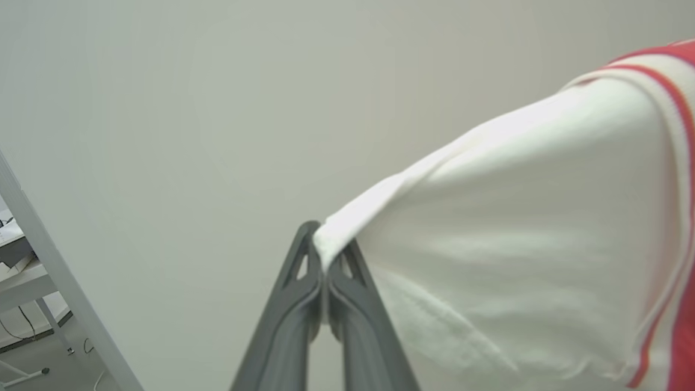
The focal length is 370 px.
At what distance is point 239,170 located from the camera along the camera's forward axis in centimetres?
38.6

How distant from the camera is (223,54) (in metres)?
0.353

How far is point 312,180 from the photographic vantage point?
400 mm

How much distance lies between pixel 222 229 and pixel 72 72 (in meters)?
0.216

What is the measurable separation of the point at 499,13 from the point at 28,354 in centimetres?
270.7

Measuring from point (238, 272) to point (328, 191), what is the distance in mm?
140

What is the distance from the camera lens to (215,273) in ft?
1.329

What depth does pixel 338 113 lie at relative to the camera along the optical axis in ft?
1.274

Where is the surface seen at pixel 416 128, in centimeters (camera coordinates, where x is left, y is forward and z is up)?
(-7.3, 40.8, 7.3)

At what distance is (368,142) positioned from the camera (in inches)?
15.83

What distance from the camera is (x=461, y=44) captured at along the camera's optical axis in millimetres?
390

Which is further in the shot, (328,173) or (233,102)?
(328,173)

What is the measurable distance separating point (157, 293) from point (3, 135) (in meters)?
0.231

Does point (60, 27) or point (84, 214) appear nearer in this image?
point (60, 27)

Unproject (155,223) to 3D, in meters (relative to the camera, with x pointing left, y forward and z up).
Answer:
(0.213, 0.383, -0.030)

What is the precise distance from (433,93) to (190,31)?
253 mm

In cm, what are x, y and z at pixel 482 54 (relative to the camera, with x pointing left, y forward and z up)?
(-13.9, 39.6, 14.6)

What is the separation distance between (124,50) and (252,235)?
22.6 cm

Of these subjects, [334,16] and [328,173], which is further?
[328,173]

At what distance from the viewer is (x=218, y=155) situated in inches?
14.84

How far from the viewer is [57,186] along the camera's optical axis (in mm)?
357
